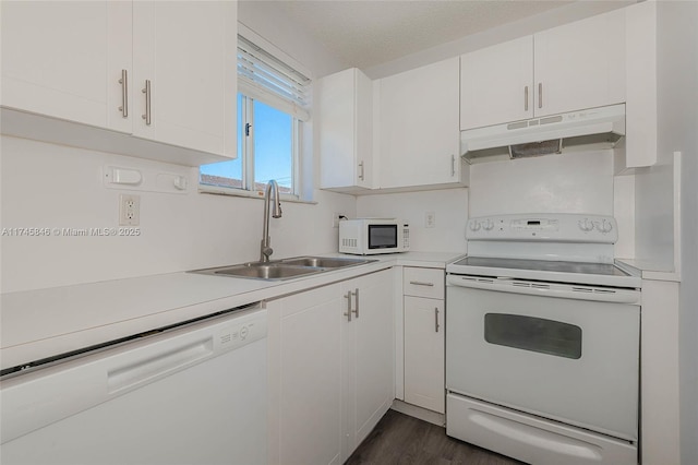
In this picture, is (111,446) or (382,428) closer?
(111,446)

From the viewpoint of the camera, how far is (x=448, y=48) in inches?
94.3

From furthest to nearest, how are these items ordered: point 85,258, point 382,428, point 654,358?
point 382,428 > point 654,358 > point 85,258

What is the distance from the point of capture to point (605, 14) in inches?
63.7

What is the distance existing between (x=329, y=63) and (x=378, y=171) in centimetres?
97

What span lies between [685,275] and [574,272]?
1.16 feet

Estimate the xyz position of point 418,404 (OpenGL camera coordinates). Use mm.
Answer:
(421, -1043, -1840)

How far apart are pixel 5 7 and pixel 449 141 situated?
1.98 metres

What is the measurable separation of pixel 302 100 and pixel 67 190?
61.7 inches

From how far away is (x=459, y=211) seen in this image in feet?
7.55

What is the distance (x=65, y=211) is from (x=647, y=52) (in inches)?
105

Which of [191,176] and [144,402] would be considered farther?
[191,176]

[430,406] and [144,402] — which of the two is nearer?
[144,402]

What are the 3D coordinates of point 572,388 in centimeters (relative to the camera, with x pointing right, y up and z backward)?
(103, -71, -139)

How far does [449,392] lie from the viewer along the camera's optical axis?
1715 millimetres

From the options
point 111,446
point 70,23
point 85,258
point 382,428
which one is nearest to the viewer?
point 111,446

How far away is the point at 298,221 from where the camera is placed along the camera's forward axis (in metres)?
2.06

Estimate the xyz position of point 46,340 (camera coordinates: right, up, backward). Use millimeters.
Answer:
(-561, -199, -562)

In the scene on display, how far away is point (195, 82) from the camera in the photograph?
3.73 ft

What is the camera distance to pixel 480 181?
223cm

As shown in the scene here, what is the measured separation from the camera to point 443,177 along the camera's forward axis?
2.05 m

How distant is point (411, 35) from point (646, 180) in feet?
5.74

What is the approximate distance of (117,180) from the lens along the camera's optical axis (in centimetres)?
114
